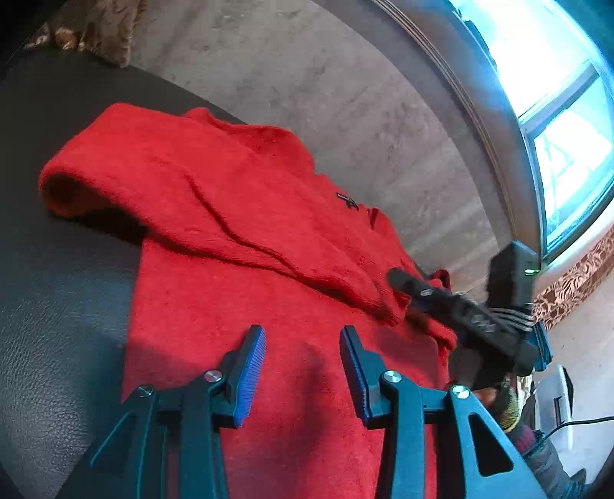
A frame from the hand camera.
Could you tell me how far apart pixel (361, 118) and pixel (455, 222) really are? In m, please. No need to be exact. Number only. 0.38
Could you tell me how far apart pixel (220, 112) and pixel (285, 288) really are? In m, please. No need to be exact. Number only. 0.36
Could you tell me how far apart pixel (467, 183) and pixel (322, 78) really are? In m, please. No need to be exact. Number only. 0.41
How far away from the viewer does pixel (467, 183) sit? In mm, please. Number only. 444
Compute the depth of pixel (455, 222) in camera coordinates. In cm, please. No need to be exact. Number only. 53
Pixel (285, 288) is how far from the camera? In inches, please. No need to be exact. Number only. 6
